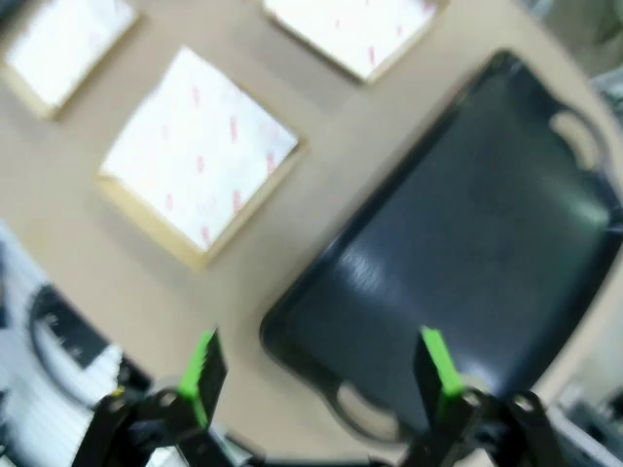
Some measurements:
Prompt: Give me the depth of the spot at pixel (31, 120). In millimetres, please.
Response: The camera is separated from the spot at pixel (31, 120) by 271 millimetres.

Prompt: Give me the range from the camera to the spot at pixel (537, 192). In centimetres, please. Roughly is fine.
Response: The depth of the spot at pixel (537, 192) is 32 centimetres.

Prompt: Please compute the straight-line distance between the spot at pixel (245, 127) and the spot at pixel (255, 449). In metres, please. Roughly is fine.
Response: The segment joining the spot at pixel (245, 127) and the spot at pixel (255, 449) has a length of 0.32 metres.

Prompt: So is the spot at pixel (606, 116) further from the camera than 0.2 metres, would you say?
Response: Yes

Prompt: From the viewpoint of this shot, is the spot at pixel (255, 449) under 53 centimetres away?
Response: Yes

